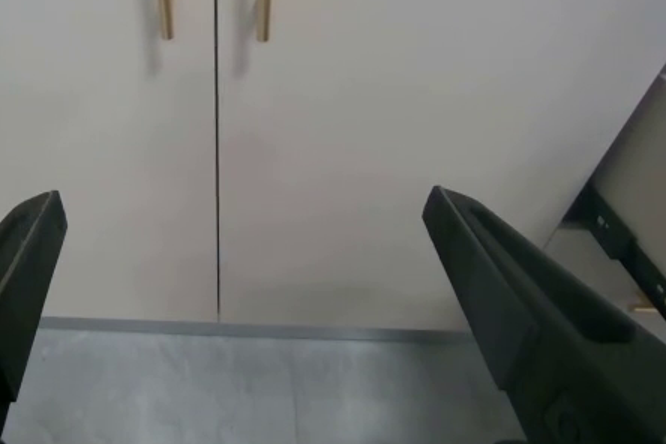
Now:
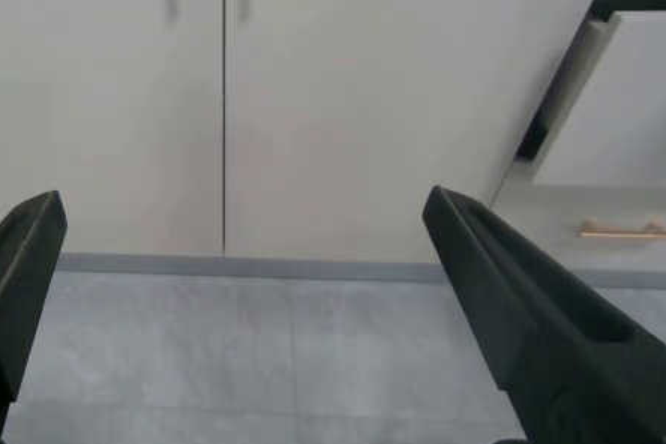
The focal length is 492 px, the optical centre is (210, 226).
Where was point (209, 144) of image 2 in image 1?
[200, 209]
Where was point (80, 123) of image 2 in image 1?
[48, 185]
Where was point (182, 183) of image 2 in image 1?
[169, 249]
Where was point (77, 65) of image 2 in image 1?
[40, 122]
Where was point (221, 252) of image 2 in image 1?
[215, 317]
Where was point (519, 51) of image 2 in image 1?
[576, 111]
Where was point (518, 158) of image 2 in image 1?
[568, 222]
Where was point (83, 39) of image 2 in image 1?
[46, 94]
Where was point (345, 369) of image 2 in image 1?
out of view
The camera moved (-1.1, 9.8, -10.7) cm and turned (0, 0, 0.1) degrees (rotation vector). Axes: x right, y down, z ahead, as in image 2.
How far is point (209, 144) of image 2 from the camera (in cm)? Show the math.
In image 1: (200, 209)
Lens distortion: small
With the camera's turn undone = (200, 209) rotated by (0, 0, -0.1) degrees = (200, 209)
Shift in y = 209 − 144 = 65 px
Pixels from centre = 209 − 226 = -17 px
Depth = (focal length × move down − pixels from centre × move ahead) ÷ shift = (492 × 9.8 − (-17) × (-10.7)) ÷ 65 = (4821.6 − 181.9) ÷ 65 = 4639.7 ÷ 65 = 71.4 cm
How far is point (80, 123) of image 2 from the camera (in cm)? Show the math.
In image 1: (48, 185)
Lens distortion: small
With the camera's turn undone = (48, 185) rotated by (0, 0, -0.1) degrees = (48, 185)
Shift in y = 185 − 123 = 62 px
Pixels from centre = 185 − 226 = -41 px
Depth = (focal length × move down − pixels from centre × move ahead) ÷ shift = (492 × 9.8 − (-41) × (-10.7)) ÷ 62 = (4821.6 − 438.7) ÷ 62 = 4382.9 ÷ 62 = 70.7 cm
